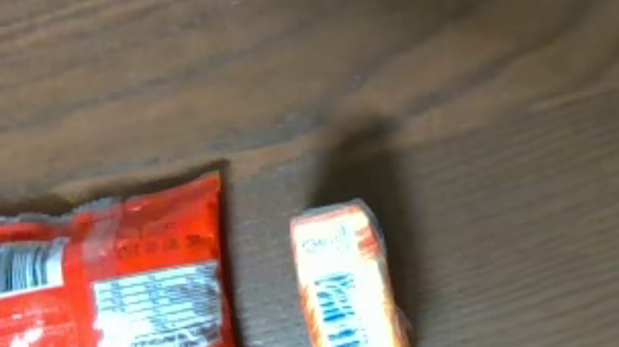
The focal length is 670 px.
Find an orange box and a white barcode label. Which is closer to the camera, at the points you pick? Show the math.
Orange box: pixel (348, 301), depth ~ 20.7 cm
White barcode label: pixel (3, 270), depth ~ 23.5 cm
Depths: 20.7 < 23.5
Answer: orange box
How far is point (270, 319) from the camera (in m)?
0.26
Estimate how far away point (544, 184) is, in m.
0.26
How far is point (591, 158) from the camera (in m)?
0.26
